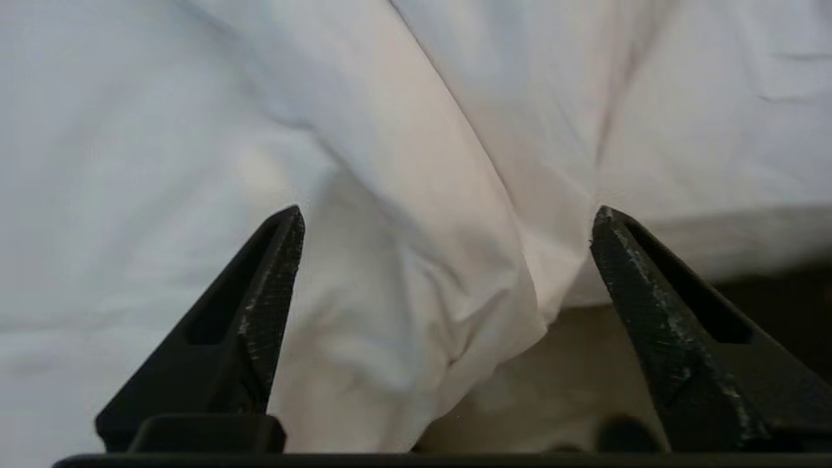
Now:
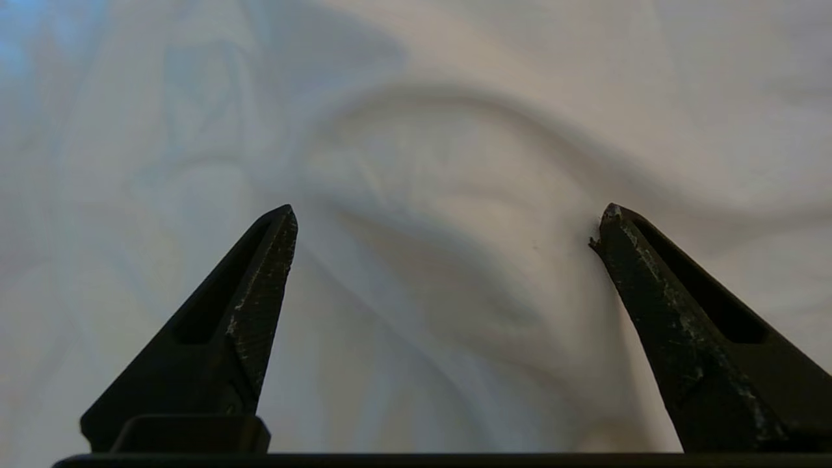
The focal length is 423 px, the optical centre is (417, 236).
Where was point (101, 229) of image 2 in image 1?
out of view
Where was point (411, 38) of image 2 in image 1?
out of view
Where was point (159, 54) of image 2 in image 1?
out of view
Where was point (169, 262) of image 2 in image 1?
out of view
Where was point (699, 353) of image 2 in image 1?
on the gripper
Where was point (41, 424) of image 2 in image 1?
[34, 38]
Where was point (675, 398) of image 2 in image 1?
on the gripper
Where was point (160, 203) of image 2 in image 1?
out of view
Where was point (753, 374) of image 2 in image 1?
on the gripper
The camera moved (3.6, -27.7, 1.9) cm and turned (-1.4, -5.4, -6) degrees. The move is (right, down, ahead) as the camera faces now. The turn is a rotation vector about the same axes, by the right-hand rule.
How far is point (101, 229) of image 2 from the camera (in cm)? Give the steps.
Same point in image 1: out of view, so can't triangulate
Depth: about 25.0 cm
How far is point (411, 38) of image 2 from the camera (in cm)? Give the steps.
Same point in image 1: out of view, so can't triangulate
Depth: about 14.5 cm
